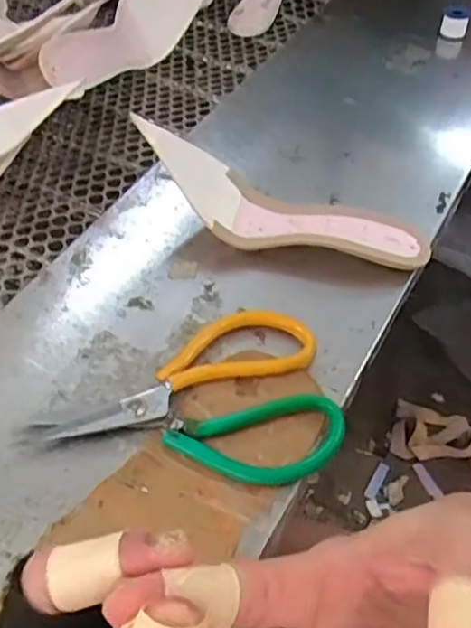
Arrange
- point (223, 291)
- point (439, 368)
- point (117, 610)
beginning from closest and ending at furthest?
1. point (117, 610)
2. point (223, 291)
3. point (439, 368)

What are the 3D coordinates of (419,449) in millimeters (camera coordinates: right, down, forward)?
(331, 245, 1157)

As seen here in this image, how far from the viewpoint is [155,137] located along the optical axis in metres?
0.466

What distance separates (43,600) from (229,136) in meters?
0.468

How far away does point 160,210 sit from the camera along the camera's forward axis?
1.662ft

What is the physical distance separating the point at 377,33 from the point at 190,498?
53.2 centimetres

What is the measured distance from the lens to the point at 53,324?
43.2 centimetres

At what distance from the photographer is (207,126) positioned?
589mm

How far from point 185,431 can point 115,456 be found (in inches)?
1.70

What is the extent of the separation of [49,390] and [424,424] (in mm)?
932

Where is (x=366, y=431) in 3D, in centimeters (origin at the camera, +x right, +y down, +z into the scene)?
(24.0, 21.5, 117.4)

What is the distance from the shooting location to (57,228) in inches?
19.98

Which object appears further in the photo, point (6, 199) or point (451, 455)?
point (451, 455)

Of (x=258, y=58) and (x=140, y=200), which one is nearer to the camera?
(x=140, y=200)

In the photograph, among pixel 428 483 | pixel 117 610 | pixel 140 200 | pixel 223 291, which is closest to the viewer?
pixel 117 610

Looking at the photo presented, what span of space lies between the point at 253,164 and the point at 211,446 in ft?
0.869

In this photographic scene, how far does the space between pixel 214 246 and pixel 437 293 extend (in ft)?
3.203

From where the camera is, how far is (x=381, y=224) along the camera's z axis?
1.562ft

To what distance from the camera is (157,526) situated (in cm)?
34.8

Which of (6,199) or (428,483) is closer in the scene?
(6,199)

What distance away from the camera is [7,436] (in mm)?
383

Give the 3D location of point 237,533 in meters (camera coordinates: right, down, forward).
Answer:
(0.001, 0.119, 0.348)

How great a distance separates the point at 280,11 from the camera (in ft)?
2.467
